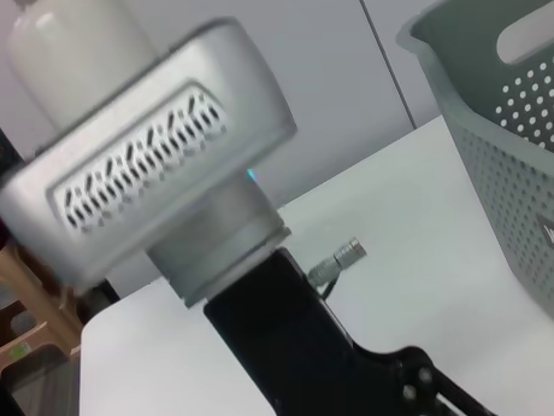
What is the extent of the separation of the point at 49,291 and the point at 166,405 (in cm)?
190.2

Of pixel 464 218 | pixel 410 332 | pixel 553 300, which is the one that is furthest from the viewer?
pixel 464 218

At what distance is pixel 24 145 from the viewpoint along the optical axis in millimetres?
756

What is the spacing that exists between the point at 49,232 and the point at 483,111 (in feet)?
1.056

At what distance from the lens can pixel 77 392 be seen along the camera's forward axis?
6.681ft

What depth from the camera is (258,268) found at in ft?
0.986

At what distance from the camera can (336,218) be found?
2.315 feet

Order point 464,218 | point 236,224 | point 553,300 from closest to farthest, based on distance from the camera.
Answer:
point 236,224 → point 553,300 → point 464,218

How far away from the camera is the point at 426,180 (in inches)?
26.97

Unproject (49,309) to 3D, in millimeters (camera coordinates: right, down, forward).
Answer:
(-688, 307, 2240)

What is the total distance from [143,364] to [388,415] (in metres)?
0.384

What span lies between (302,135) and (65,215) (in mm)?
548

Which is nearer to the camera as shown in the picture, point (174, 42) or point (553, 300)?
point (553, 300)

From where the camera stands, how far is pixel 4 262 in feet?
7.127

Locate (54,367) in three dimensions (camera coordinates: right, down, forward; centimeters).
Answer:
(-67.1, 48.1, 223.3)

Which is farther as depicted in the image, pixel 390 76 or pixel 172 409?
pixel 390 76

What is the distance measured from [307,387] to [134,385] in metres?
0.355

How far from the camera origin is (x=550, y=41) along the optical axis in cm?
49.0

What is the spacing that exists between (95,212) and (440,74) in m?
0.215

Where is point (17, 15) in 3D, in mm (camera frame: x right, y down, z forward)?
(-246, -183, 706)

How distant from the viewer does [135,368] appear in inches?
25.53

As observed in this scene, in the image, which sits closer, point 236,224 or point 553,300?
point 236,224

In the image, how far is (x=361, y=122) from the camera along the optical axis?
0.801m
